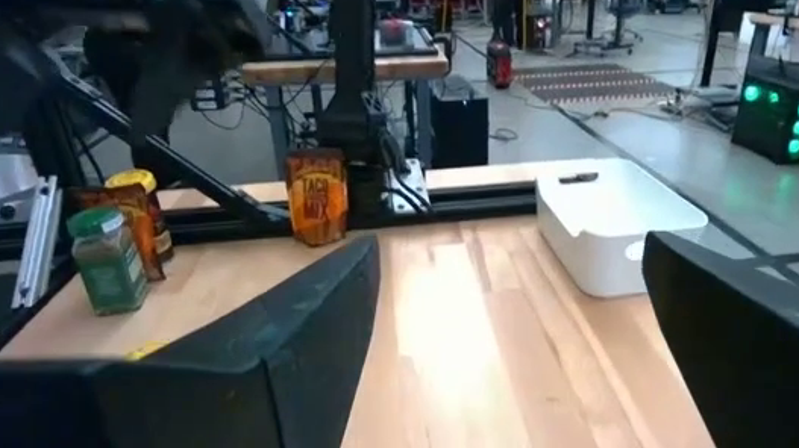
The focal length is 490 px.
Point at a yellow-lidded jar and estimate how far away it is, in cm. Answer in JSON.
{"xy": [129, 177], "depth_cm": 56.2}
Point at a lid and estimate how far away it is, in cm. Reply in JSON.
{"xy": [94, 221], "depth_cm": 48.4}
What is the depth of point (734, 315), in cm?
7.6
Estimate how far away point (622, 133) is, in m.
3.797
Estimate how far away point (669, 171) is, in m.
3.119
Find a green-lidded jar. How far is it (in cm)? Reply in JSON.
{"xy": [105, 252], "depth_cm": 48.7}
